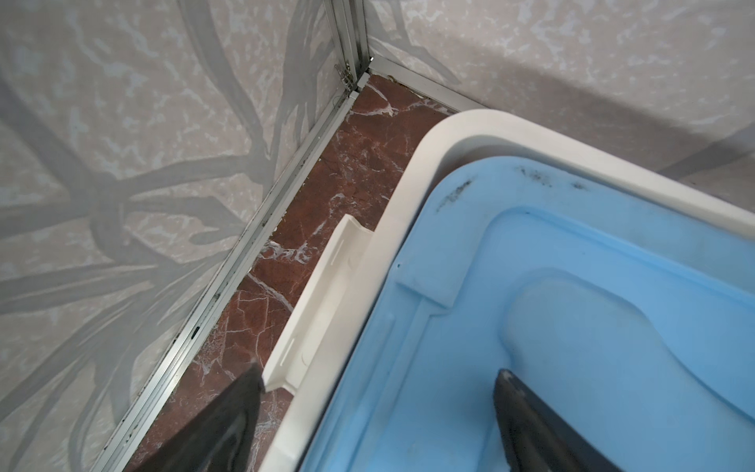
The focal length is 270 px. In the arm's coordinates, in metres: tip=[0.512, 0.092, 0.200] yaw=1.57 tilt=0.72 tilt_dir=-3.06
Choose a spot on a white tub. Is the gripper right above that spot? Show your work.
White tub: at (412, 175)
Spot straight below the gripper: (375, 379)
Gap right in the image ≈ 0.018 m
Gap up in the image ≈ 0.086 m
Image right, in the arm's axes = (cos(yaw), sin(yaw)) = (cos(1.57), sin(1.57)) = (0.001, 1.000)
Image up, in the arm's axes = (-sin(yaw), cos(yaw)) = (-1.000, 0.001)
Move = gap right × image right + gap up × image up = 0.018 × (0.001, 1.000) + 0.086 × (-1.000, 0.001) = (-0.086, 0.018) m
Target = tip + move = (0.512, 0.092) + (-0.086, 0.018) = (0.426, 0.110) m
Distance to move = √((-0.086)² + 0.018²) = 0.088 m
Lined up (within 0.02 m)? 0.088 ≥ 0.02, so no
